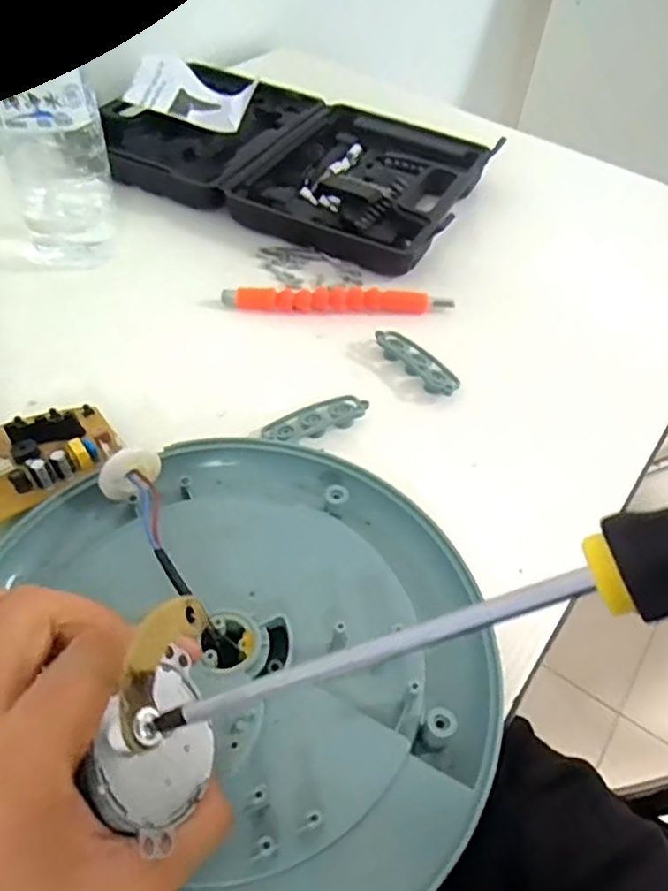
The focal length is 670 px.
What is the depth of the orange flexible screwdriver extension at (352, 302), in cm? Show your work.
Edges: (220, 299), (454, 302)
Actual size ≈ 17.0 cm
Size in pixels = √((454 − 220)² + (302 − 299)²) = 234 px
Distance = focal length × actual size / size in pixels = 670 × 17.0 / 234 = 48.7 cm
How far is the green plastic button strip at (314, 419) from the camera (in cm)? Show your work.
Edges: (262, 438), (368, 402)
Actual size ≈ 6.9 cm
Size in pixels = √((368 − 262)² + (438 − 402)²) = 112 px
Distance = focal length × actual size / size in pixels = 670 × 6.9 / 112 = 41.3 cm
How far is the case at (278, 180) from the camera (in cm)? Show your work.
Edges: (101, 113), (465, 198)
Actual size ≈ 33.5 cm
Size in pixels = √((465 − 101)² + (198 − 113)²) = 374 px
Distance = focal length × actual size / size in pixels = 670 × 33.5 / 374 = 60.0 cm
